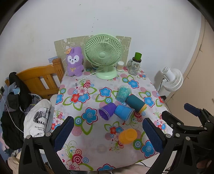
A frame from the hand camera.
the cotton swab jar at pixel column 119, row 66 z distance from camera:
63.8 centimetres
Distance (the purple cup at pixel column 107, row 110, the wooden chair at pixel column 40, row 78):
76.6 centimetres
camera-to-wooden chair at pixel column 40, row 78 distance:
61.6 centimetres
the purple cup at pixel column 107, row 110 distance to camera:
35.7 centimetres
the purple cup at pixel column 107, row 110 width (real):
5.9 centimetres
